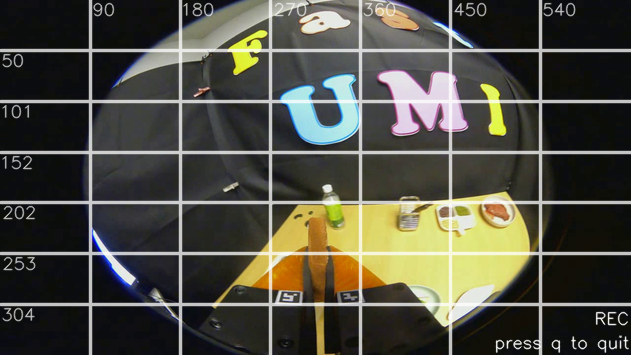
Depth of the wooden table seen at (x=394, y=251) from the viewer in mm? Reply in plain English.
Roughly 437 millimeters from the viewpoint.
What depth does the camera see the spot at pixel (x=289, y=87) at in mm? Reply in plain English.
That's 575 millimeters.
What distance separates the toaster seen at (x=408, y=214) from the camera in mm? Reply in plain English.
507 millimeters, roughly.
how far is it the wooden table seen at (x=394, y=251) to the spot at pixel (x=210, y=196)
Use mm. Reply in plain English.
That's roughly 929 millimeters.
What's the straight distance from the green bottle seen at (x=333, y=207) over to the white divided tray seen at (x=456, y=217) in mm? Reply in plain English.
487 millimeters or so.
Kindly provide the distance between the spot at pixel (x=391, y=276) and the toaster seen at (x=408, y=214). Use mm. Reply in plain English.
263 millimeters
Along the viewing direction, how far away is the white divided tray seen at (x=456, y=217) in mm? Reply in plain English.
It's about 431 millimeters away.
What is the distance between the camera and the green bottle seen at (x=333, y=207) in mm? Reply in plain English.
Approximately 585 millimeters.
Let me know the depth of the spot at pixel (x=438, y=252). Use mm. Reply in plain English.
It's roughly 356 millimeters from the lens.
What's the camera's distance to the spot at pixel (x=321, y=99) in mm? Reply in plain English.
Looks like 571 millimeters.
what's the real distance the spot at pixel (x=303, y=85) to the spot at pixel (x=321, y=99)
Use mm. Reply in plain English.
Looks like 108 millimeters.
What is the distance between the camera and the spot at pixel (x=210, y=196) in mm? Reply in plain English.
Roughly 757 millimeters.
